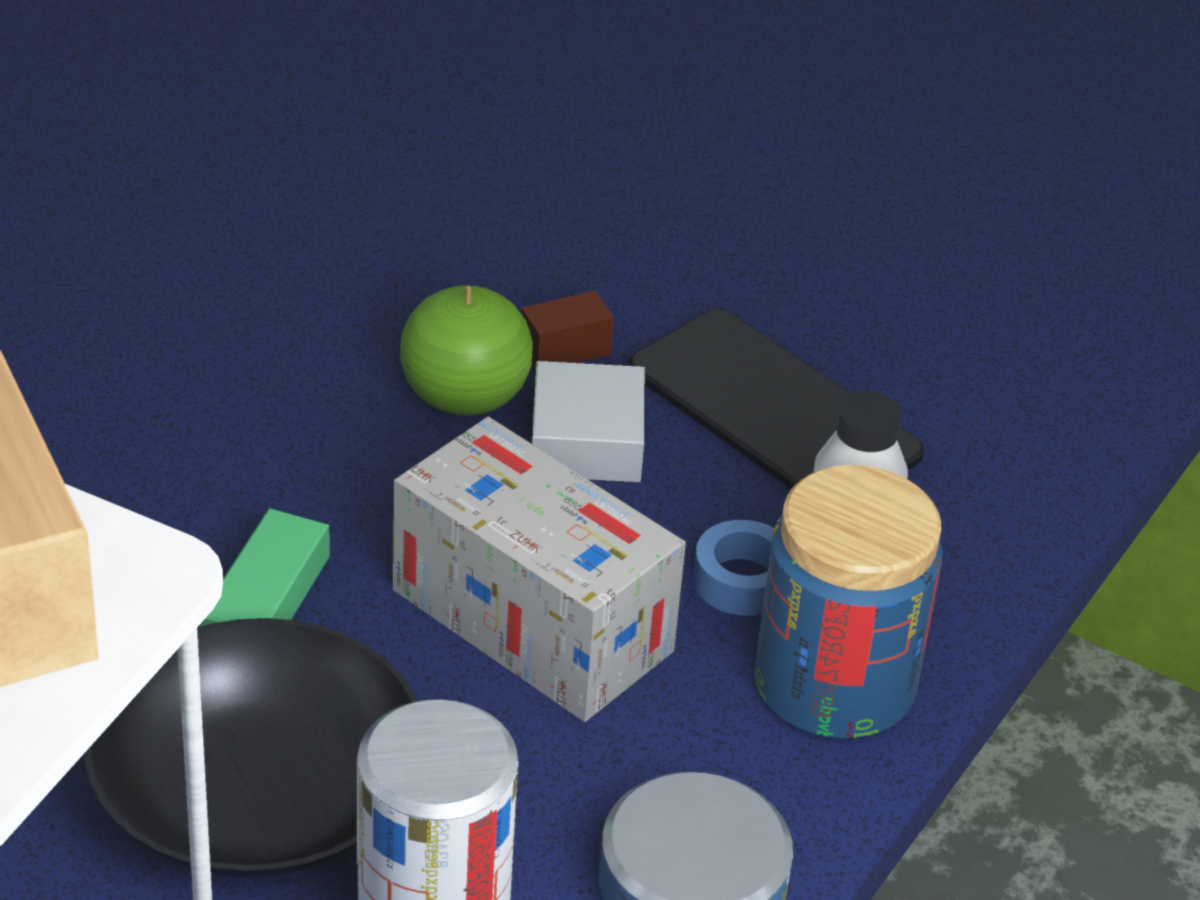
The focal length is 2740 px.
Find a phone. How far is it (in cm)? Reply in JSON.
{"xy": [750, 393], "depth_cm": 149.0}
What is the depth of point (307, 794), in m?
1.263
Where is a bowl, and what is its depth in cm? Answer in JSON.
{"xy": [255, 747], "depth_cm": 128.3}
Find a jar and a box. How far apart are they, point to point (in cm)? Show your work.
Jar: pixel (848, 601), depth ≈ 124.8 cm
Box: pixel (537, 566), depth ≈ 128.2 cm
Gap in the image plane ≈ 14.3 cm
Depth gap = 128.2 − 124.8 = 3.4 cm
Straight-line distance = √(gap in the image plane² + depth gap²) = √(14.3² + 3.4²) = 14.7 cm
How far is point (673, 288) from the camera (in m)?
1.569
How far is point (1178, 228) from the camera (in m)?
1.641
